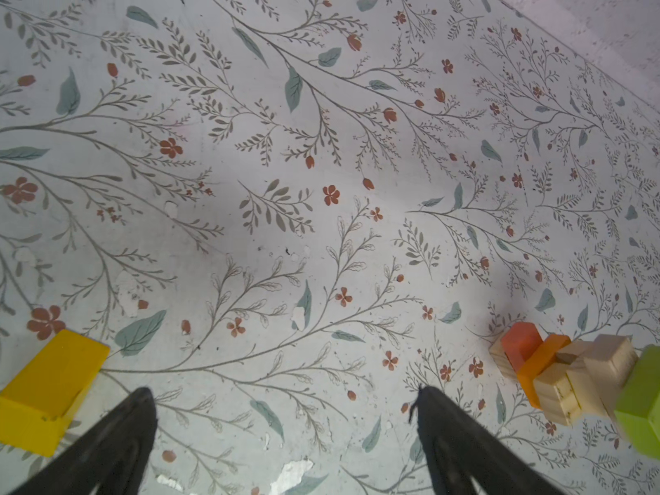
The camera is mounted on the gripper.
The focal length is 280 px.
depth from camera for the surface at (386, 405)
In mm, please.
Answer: approximately 231 millimetres
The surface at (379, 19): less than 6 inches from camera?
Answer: no
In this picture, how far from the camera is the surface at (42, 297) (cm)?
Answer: approximately 14.1 centimetres
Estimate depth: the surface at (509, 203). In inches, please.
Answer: approximately 13.2 inches
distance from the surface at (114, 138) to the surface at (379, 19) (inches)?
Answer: approximately 10.9 inches
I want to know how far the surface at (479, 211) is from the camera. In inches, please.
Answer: approximately 12.3 inches
